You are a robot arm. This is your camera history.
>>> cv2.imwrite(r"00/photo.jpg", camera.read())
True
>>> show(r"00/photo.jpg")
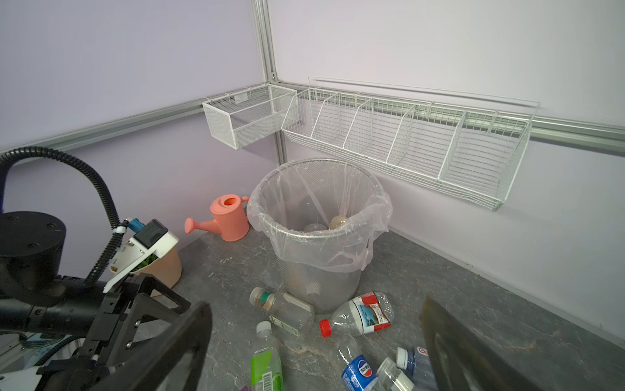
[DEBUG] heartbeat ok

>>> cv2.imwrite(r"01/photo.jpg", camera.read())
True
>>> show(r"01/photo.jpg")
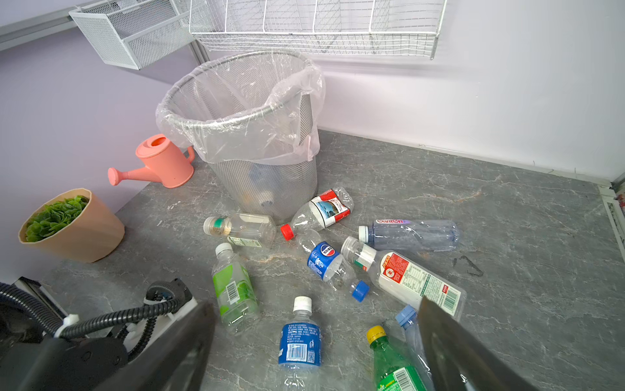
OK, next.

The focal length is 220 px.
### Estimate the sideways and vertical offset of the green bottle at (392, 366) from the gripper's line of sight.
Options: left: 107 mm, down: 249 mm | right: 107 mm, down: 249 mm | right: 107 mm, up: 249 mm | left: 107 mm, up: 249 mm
right: 107 mm, down: 249 mm

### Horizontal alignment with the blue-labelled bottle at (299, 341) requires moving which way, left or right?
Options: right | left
left

